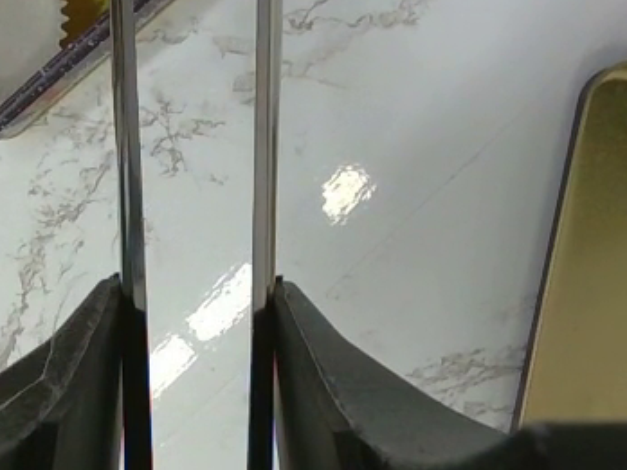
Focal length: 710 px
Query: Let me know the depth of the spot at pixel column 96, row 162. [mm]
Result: 269
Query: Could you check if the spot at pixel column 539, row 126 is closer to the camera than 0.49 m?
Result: Yes.
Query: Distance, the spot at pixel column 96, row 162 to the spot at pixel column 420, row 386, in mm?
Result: 160
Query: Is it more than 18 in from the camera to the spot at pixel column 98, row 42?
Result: No.
